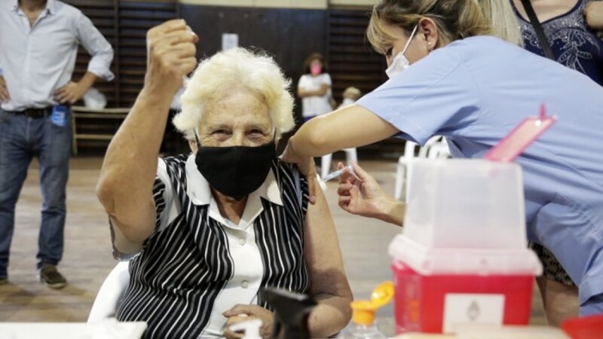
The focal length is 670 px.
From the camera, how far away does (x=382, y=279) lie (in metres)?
4.52

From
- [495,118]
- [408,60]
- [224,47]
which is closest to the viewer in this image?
[495,118]

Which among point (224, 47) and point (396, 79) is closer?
point (396, 79)

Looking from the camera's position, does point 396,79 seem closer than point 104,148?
Yes

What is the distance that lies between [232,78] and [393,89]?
0.49 m

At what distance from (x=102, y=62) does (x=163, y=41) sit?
3.70m

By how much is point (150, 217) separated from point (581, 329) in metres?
0.93

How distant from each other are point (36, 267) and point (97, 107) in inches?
281

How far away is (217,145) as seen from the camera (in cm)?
171

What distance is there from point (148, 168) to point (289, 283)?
542 mm

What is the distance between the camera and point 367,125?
1.43 metres

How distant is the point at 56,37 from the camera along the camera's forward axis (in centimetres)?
416

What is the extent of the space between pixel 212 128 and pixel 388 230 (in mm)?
4643

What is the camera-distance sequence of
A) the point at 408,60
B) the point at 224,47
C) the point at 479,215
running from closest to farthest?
the point at 479,215 → the point at 408,60 → the point at 224,47

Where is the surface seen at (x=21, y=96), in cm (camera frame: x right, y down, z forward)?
(-167, -43, 400)

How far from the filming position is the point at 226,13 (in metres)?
11.7

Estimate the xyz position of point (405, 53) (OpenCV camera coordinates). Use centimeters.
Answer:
(26, -28, 164)

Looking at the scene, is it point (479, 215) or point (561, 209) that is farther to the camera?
point (561, 209)

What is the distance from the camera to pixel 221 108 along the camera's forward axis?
1701mm

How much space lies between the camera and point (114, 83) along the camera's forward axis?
11.7 meters

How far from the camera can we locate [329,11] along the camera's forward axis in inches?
471

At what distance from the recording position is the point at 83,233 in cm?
575

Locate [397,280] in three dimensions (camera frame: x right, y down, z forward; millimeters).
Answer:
(137, 158, 953)
